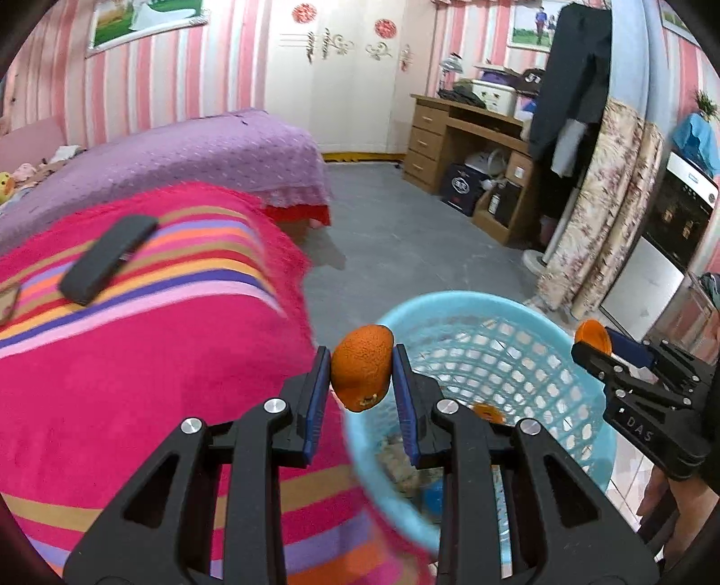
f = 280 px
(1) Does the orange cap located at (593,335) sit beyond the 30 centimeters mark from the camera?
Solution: no
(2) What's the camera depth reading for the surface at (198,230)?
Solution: 28.8 centimeters
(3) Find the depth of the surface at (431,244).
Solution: 137.9 centimeters
